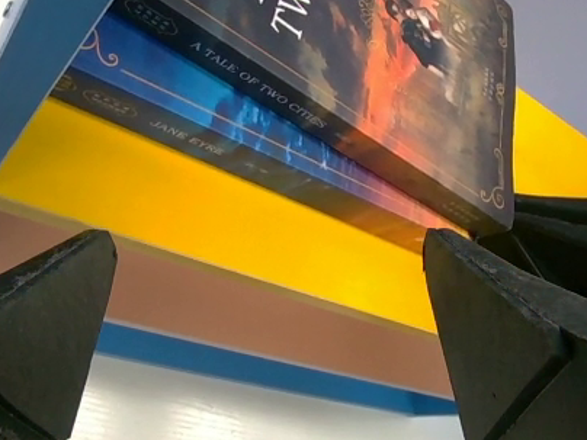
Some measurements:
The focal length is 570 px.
Prompt: what is distance of the yellow top board at (157, 192) to the camera
Reply in plain English.
Response: It's roughly 20.7 cm from the lens.

Prompt: what is distance of the spot at (119, 32) to the camera
Reply in plain English.
Response: It's roughly 18.1 cm from the lens.

Prompt: what is distance of the spot at (356, 58) to the camera
Reply in plain English.
Response: It's roughly 22.4 cm from the lens.

Prompt: what is distance of the spot at (504, 337) to the camera
Reply in plain English.
Response: It's roughly 9.9 cm from the lens.

Prompt: what is distance of the spot at (366, 341) to the camera
Reply in plain English.
Response: It's roughly 42.8 cm from the lens.

Prompt: what is distance of the spot at (347, 276) to the camera
Reply in plain English.
Response: It's roughly 25.3 cm from the lens.

